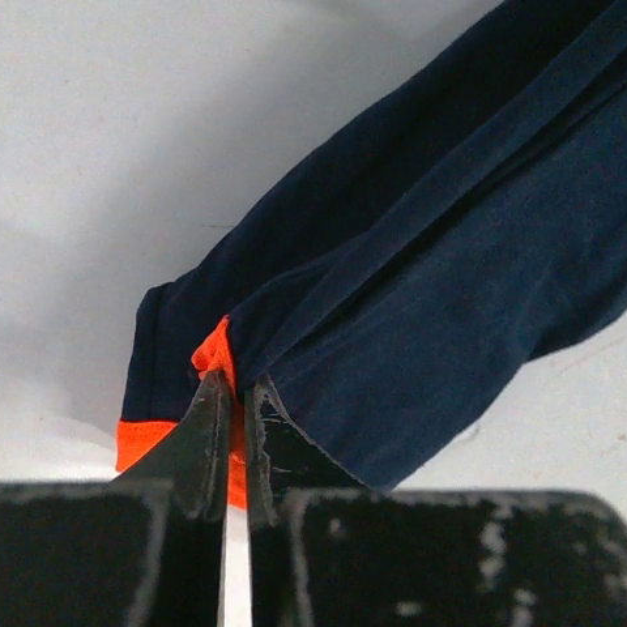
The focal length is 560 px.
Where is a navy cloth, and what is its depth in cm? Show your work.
Location: (473, 227)
Opposite edges: (376, 103), (565, 345)
Span in pixels = sqrt((565 - 376)^2 + (345 - 103)^2) = 307 px
True span ≈ 10.3 cm
Distance from the camera = focal length * true span / span in pixels = 560 * 10.3 / 307 = 18.8 cm
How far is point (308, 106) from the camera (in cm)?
19.0
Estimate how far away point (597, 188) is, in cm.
17.7
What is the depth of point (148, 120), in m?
0.20
